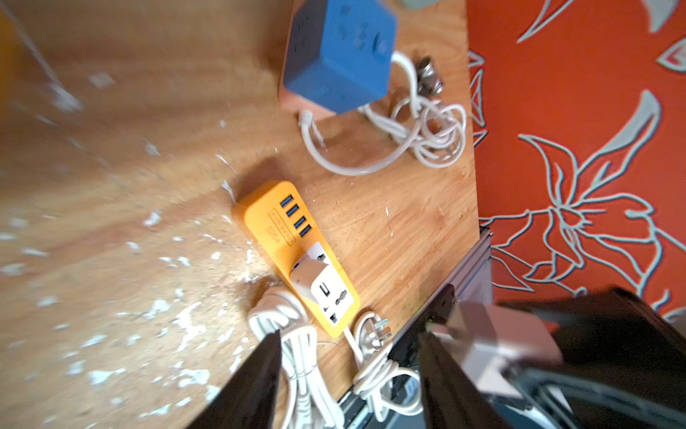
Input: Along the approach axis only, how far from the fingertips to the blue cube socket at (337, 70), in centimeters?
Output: 11.3
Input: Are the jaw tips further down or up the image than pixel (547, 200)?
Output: down
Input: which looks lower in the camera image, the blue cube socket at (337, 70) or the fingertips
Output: the fingertips
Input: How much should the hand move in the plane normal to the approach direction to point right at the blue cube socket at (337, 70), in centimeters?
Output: left by 0.6, then up by 9.2
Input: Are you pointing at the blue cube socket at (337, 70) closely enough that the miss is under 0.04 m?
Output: no
